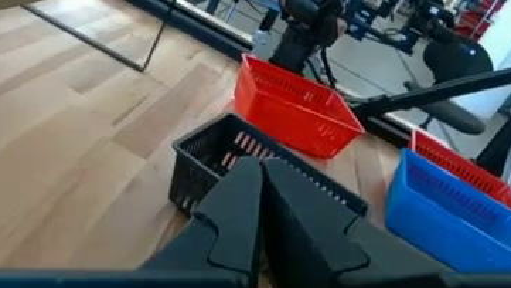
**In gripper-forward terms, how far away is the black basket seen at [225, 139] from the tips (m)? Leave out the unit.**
0.30

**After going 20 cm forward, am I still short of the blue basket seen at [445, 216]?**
Yes

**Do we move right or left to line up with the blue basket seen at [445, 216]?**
right

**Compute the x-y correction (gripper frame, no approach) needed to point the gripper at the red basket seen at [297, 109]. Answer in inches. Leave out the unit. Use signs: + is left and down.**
[-3, 6]

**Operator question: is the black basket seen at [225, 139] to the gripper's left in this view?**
Yes

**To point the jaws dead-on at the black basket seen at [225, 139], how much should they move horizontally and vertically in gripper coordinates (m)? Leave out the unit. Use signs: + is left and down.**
[0.01, 0.13]

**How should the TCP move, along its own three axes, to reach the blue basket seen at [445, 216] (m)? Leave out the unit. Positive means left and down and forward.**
[-0.21, 0.22, 0.30]

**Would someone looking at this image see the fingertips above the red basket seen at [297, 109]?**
No

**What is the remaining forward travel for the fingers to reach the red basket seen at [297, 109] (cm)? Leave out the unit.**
41

